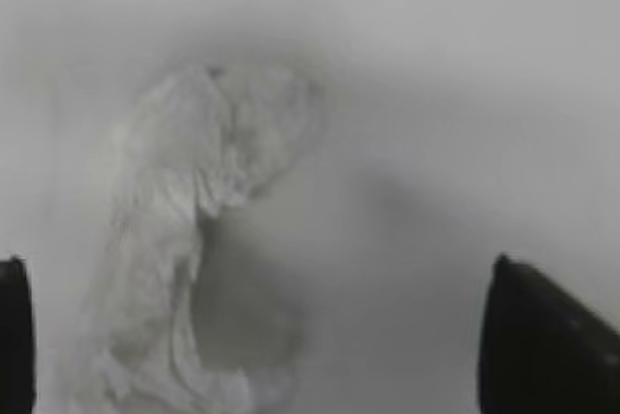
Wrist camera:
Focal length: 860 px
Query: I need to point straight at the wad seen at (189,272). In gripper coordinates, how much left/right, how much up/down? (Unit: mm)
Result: 16 millimetres to the left, 52 millimetres down
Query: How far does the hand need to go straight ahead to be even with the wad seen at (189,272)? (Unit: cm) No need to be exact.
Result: 9 centimetres
